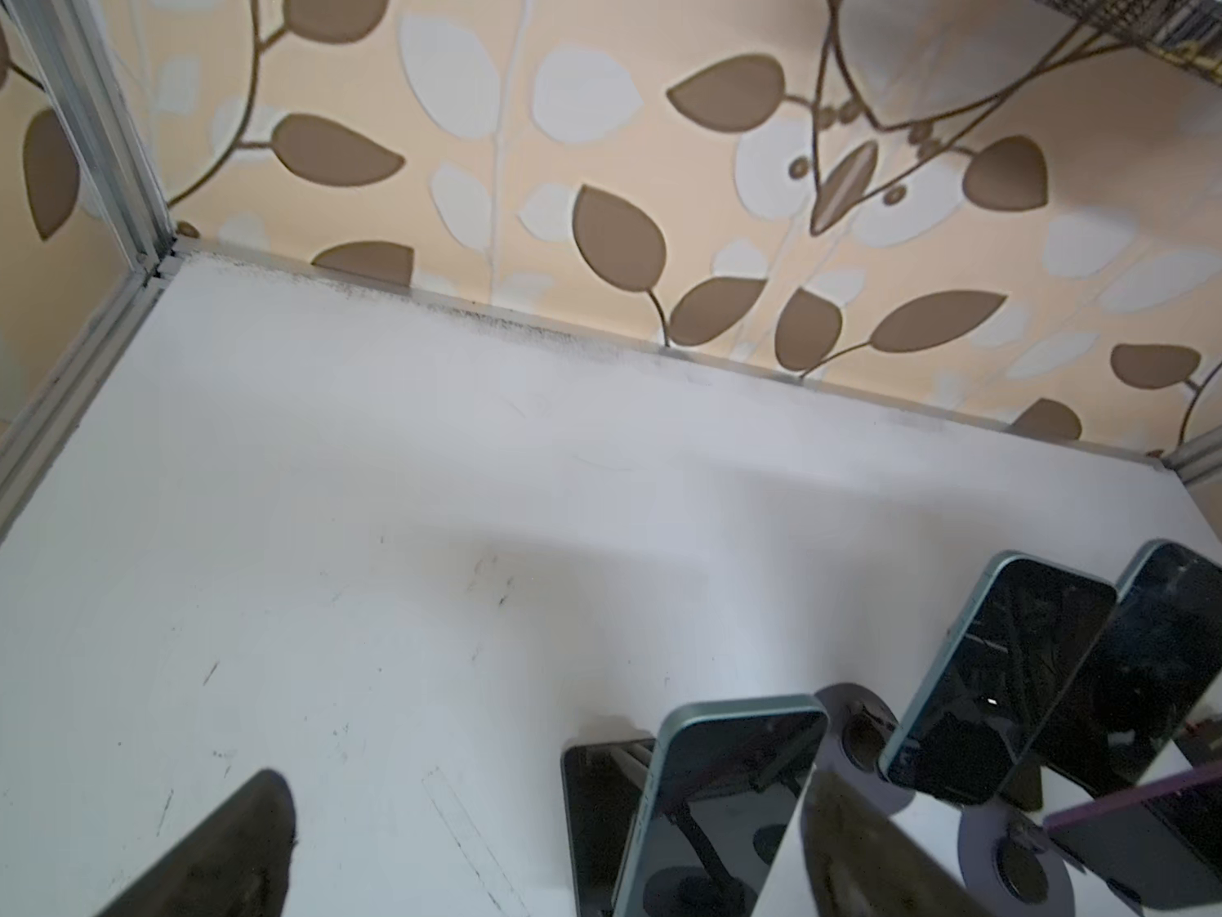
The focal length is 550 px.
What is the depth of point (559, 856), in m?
0.318
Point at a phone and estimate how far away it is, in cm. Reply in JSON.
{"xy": [1018, 641], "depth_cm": 29.8}
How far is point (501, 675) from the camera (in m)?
0.364
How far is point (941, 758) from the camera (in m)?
0.323
